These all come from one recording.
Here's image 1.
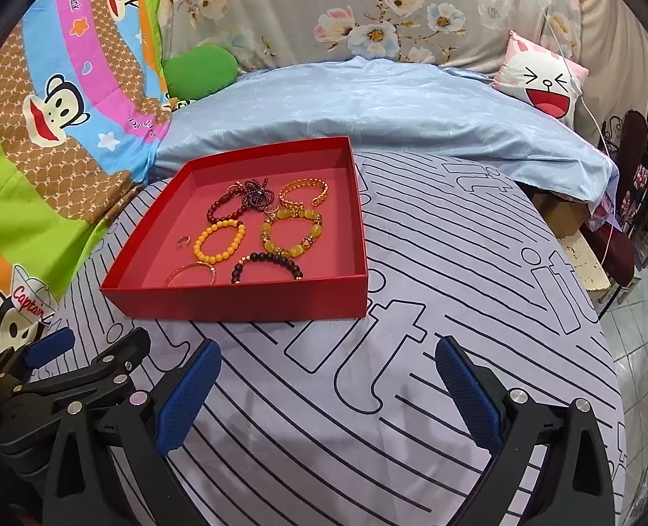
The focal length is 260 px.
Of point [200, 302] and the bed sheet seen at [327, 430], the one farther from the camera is point [200, 302].
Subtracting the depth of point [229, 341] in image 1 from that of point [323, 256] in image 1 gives 5 centimeters.
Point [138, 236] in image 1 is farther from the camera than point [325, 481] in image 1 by 12 centimeters.
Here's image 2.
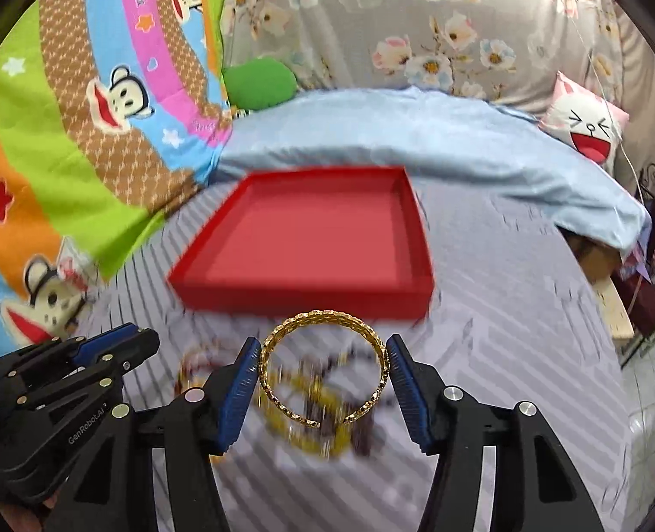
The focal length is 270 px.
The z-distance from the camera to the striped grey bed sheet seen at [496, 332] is 20 centimeters.
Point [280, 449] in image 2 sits 16 centimeters from the camera.
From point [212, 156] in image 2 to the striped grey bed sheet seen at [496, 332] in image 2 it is 63 centimeters.
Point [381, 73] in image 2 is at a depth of 97 centimeters.
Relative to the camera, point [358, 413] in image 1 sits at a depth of 15 centimeters.
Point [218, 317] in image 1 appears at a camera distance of 20 centimeters.
